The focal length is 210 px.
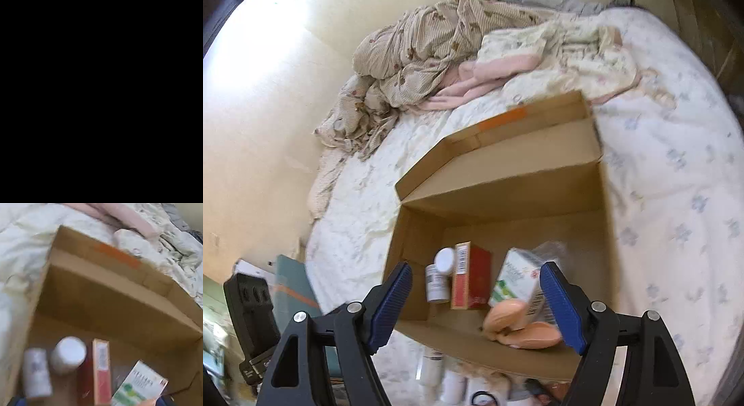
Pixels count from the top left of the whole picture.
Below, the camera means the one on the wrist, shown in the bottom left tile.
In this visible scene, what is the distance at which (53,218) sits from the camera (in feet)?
1.55

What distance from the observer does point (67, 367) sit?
258 millimetres

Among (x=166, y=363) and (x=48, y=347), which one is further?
(x=166, y=363)

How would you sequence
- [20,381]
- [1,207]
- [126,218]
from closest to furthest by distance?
[20,381], [1,207], [126,218]

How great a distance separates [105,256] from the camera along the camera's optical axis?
364 mm

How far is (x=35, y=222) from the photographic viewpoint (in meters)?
0.43

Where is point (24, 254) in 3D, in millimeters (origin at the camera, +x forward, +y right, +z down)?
(364, -139, -95)

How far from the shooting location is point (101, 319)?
0.33m

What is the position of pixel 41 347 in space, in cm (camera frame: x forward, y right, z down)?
(29.0, -8.6, 6.0)

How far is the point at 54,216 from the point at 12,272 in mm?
217

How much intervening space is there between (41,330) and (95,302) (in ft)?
0.30

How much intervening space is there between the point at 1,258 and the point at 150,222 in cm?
40.1

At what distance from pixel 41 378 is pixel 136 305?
6.69 inches

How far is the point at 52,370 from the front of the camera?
28.0 cm

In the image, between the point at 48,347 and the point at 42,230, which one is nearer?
the point at 48,347

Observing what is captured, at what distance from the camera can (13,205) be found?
44.0 cm

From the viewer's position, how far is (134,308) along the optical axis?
0.32 metres
